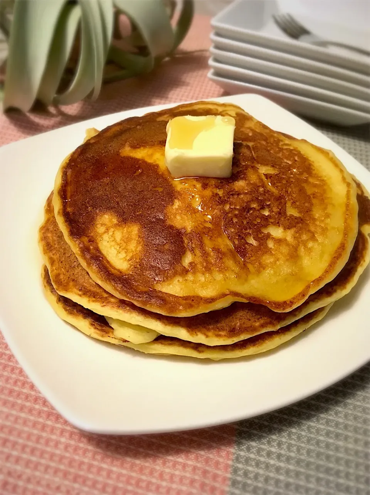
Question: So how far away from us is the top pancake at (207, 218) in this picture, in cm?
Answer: 29.2 cm

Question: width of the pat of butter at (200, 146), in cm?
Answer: 2.9 cm

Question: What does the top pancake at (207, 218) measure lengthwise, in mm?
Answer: 139 mm

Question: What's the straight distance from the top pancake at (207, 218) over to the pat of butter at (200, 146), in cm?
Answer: 3.4 cm

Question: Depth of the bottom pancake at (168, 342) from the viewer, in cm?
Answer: 27.4 cm

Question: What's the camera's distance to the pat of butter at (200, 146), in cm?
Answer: 29.6 cm

